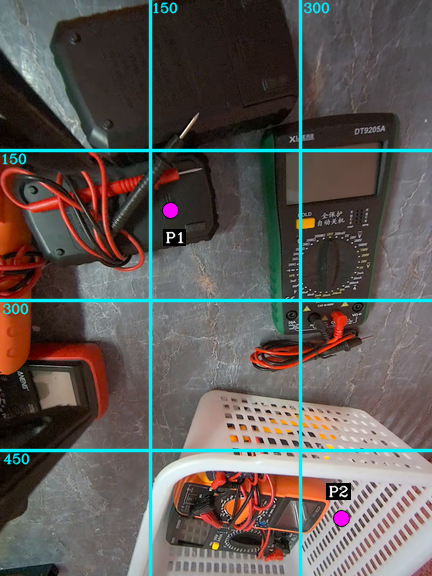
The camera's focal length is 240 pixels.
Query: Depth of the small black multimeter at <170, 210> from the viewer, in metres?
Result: 0.167
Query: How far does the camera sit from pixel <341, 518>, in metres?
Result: 0.313
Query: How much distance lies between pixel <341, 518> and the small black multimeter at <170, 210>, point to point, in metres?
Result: 0.422
